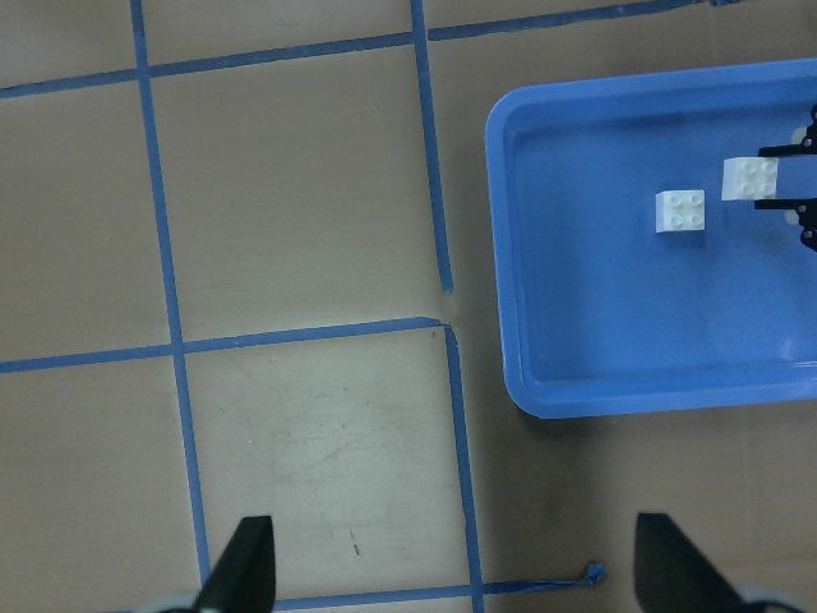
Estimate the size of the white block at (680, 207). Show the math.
Physical size ≈ 3.1 cm
Edges: (680, 190), (680, 230)
Size in the image = 230 − 190 = 40 px
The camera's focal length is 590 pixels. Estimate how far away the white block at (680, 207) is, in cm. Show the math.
Depth = focal length × physical size ÷ size in the image = 590 × 3.1 ÷ 40 = 45.7 cm
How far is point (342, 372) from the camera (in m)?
0.515
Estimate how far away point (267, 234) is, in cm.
51.2
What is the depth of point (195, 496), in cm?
52.7
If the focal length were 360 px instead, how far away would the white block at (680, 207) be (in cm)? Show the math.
Depth = focal length × physical size ÷ size in the image = 360 × 3.1 ÷ 40 = 27.9 cm
